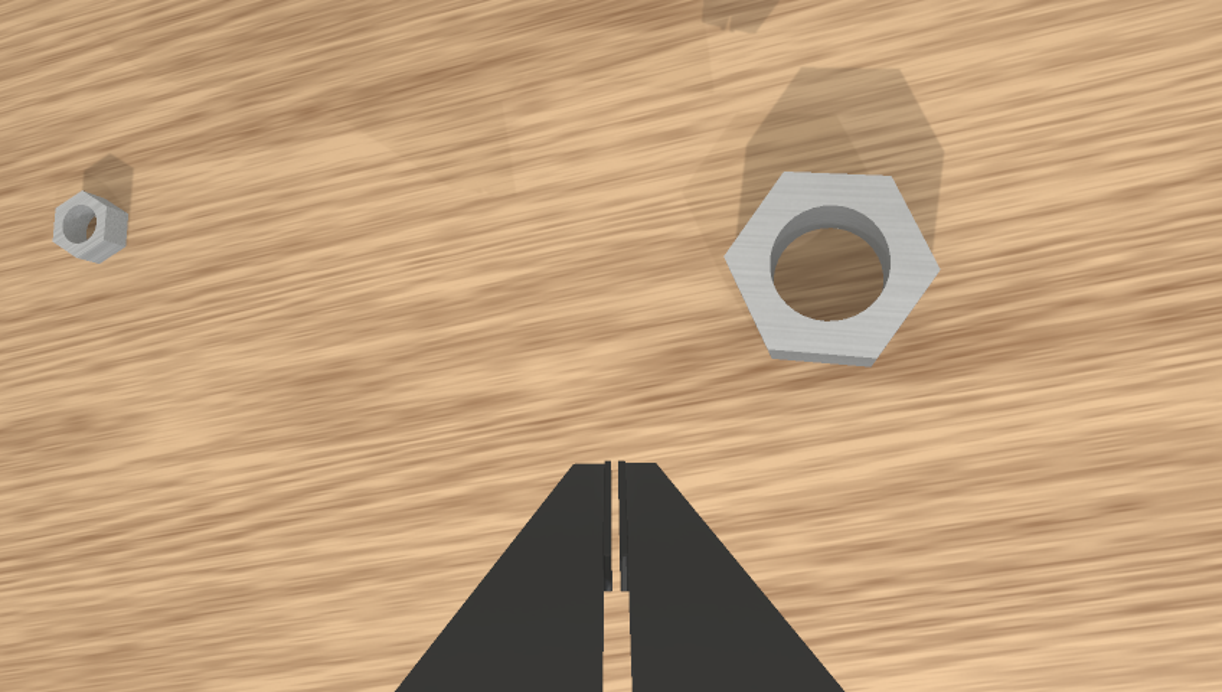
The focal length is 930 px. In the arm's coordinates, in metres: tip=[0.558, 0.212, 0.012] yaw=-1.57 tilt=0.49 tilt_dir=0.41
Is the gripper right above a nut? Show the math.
Nut: at (845, 211)
Spot straight below the gripper: (677, 469)
Gap right in the picture ~ 0.040 m
Gap up in the picture ~ 0.055 m
Picture right, in the arm's axes = (cos(yaw), sin(yaw)) = (cos(-1.57), sin(-1.57)) = (0.001, -1.000)
Picture up, in the arm's axes = (-sin(yaw), cos(yaw)) = (1.000, 0.001)
Move = gap right * picture right + gap up * picture up = 0.040 * (0.001, -1.000) + 0.055 * (1.000, 0.001) = (0.055, -0.040) m
Target = tip + move = (0.558, 0.212) + (0.055, -0.040) = (0.613, 0.172) m
Distance to move = sqrt(0.055**2 + (-0.040)**2) = 0.068 m
Lined up (within 0.02 m)? 0.068 >= 0.02, so no
